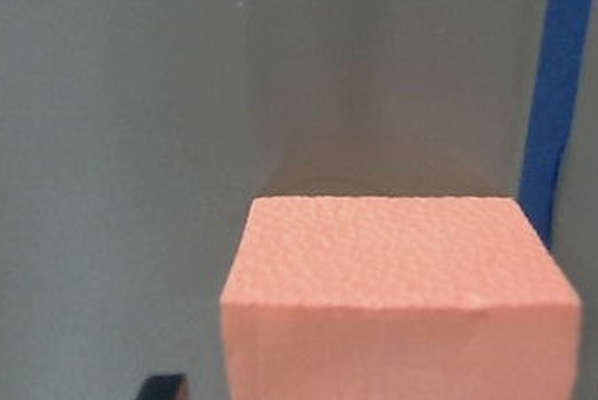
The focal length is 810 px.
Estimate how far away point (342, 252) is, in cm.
15.7
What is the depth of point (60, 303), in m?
0.19
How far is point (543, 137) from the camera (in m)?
0.19
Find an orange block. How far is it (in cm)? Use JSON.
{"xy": [403, 331], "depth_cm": 13.3}
